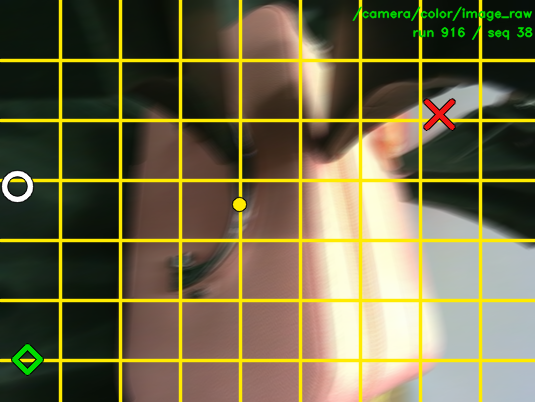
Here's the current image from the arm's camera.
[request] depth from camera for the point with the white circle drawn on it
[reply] 17.3 cm
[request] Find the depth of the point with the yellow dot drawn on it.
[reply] 13.5 cm
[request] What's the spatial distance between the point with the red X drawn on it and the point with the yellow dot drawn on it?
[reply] 73.0 cm
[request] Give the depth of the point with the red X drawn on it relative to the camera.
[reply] 71.9 cm
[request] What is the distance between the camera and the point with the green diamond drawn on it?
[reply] 15.0 cm
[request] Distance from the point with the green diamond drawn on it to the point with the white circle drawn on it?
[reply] 8.7 cm
